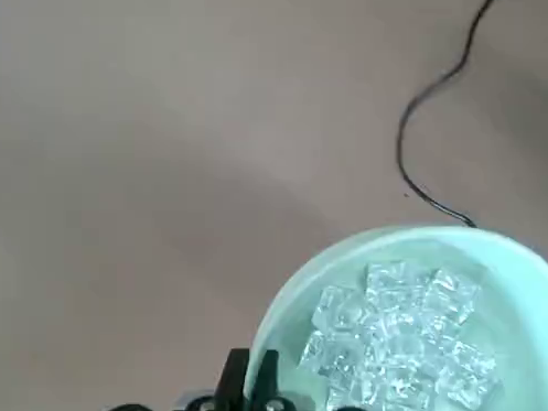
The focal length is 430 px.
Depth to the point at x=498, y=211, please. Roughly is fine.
39 centimeters
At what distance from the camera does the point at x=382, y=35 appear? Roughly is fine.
45 centimeters
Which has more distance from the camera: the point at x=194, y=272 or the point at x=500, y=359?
the point at x=194, y=272
